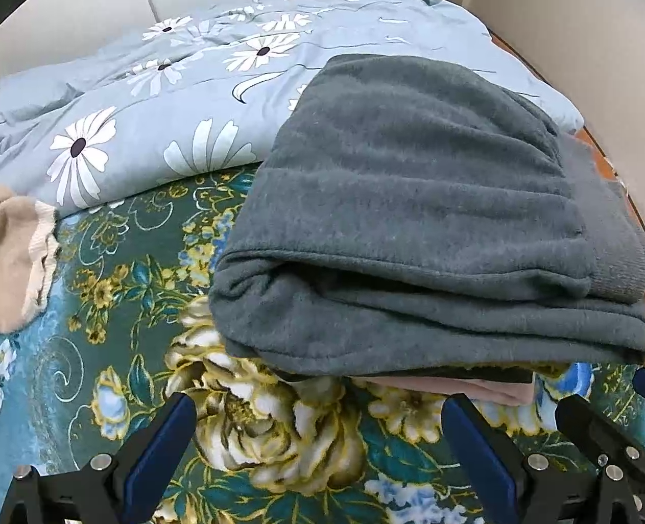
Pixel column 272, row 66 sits eighteen inches from the camera.
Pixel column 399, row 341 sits six inches from the camera.
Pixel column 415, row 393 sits eleven inches from the camera.
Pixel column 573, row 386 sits eleven inches from the camera.
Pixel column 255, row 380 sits twelve inches from the camera.
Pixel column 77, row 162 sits sixteen inches from the camera.
